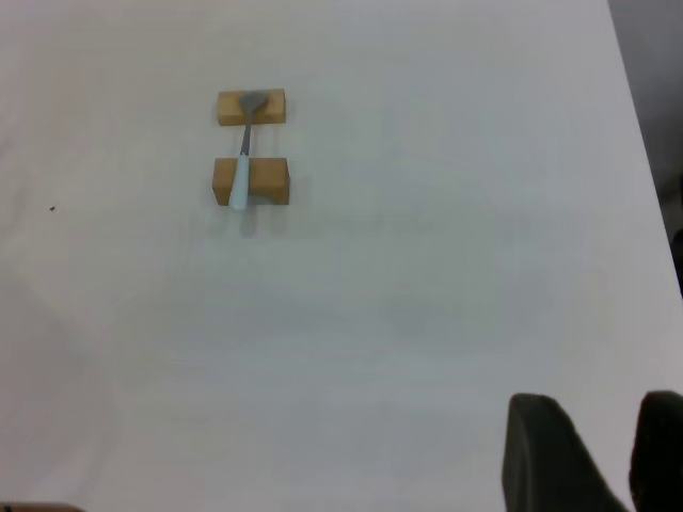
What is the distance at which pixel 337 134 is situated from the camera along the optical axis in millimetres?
598

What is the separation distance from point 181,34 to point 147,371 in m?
0.36

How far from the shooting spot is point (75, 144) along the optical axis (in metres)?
0.59

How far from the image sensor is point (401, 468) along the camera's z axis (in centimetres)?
45.2

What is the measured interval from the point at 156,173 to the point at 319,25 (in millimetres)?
236

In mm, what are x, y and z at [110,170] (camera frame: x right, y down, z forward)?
(-200, -81, 579)

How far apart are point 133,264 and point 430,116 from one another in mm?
298

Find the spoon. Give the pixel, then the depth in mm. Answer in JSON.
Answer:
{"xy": [242, 180], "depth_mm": 528}

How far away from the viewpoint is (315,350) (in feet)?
1.62

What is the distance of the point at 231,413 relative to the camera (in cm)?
47.2

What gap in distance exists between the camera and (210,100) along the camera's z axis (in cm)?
61.8

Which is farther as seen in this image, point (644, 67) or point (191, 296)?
point (644, 67)

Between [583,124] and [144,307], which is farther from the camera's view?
[583,124]

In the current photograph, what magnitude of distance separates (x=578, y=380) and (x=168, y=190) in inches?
14.50

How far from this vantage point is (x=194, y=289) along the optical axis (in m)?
0.52

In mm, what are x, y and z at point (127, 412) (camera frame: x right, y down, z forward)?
(-151, 109, 473)

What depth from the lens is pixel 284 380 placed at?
48.3 cm

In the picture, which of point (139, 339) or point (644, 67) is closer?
point (139, 339)
